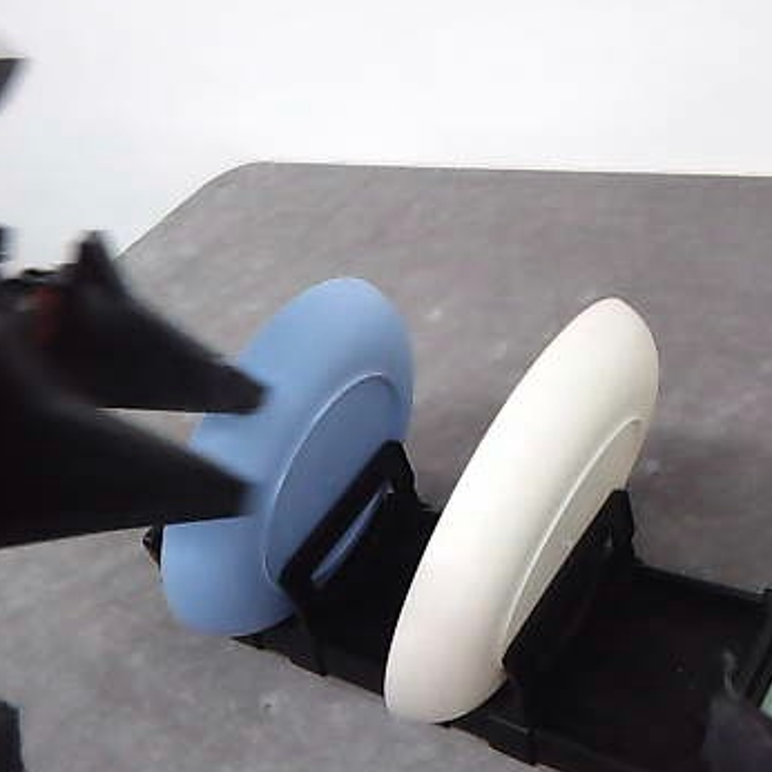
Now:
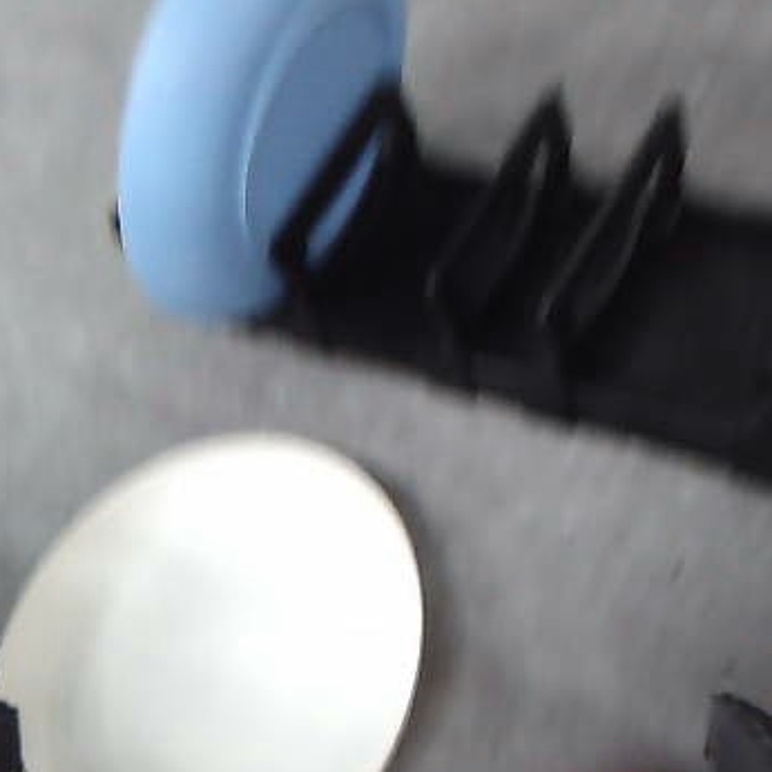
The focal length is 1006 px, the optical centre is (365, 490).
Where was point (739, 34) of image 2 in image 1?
[683, 430]
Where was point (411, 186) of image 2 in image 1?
[404, 530]
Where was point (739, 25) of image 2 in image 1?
[683, 423]
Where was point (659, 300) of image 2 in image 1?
[612, 650]
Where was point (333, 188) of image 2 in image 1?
[336, 531]
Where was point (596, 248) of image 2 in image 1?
[556, 604]
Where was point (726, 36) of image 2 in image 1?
[672, 431]
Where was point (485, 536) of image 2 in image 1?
out of view
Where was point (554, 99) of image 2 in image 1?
hidden
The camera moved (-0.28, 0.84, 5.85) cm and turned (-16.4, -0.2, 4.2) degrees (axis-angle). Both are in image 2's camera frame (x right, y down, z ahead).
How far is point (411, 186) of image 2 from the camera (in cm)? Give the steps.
Same point in image 1: (404, 530)
Lens distortion: small
Corrected for the turn = (404, 530) rotated by (16.4, 0.2, -4.2) degrees = (401, 234)
Parallax in y = 234 − 186 = 48 px
Pixels from centre = 234 − 490 = -256 px
Depth = (focal length × move down − pixels from centre × move ahead) ÷ parallax = (1006 × 0.84 − (-256) × 5.85) ÷ 48 = (845.04 − (-1497.6)) ÷ 48 = 2342.64 ÷ 48 = 48.8 cm
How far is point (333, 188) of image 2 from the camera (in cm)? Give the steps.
Same point in image 1: (336, 531)
Lens distortion: small
Corrected for the turn = (336, 531) rotated by (16.4, 0.2, -4.2) degrees = (331, 240)
Parallax in y = 240 − 188 = 52 px
Pixels from centre = 240 − 490 = -250 px
Depth = (focal length × move down − pixels from centre × move ahead) ÷ parallax = (1006 × 0.84 − (-250) × 5.85) ÷ 52 = (845.04 − (-1462.5)) ÷ 52 = 2307.54 ÷ 52 = 44.4 cm
